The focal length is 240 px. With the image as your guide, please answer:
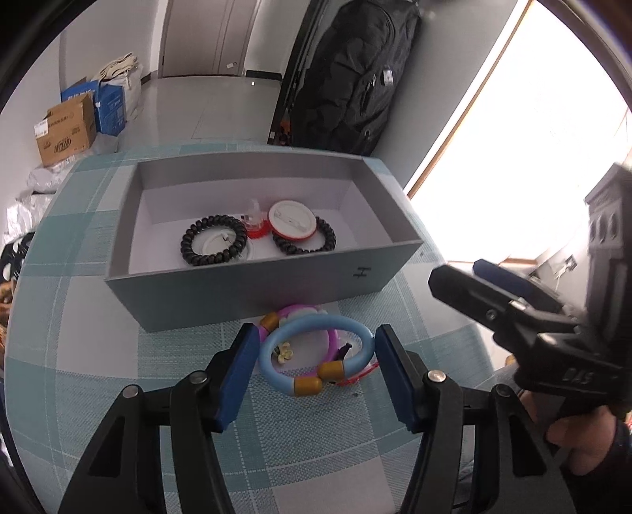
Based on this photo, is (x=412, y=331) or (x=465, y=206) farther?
(x=465, y=206)

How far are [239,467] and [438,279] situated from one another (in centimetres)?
14.8

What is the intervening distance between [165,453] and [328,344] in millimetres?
130

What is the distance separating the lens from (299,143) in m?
0.523

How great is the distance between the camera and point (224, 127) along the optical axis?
1077 mm

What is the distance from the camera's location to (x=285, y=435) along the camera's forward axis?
11.7 centimetres

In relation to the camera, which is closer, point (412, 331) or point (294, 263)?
point (294, 263)

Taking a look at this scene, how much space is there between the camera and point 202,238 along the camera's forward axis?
17.5cm

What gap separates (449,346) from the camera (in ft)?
0.607

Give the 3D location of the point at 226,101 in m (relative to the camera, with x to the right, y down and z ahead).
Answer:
(-0.609, -1.161, 1.299)

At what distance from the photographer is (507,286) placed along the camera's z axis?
153 mm

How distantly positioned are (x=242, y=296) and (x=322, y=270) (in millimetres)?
45

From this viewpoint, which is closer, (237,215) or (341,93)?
(237,215)

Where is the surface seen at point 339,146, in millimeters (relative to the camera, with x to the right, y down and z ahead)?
(50, -258, 464)

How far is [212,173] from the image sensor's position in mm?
157

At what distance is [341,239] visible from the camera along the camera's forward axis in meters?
0.215

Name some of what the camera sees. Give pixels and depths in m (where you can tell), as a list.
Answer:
- light blue bangle (358, 330)
- red-rimmed round badge (292, 220): 0.196 m
- purple bangle (333, 345)
- grey box (253, 289): 0.123 m

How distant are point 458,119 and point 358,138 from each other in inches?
7.93
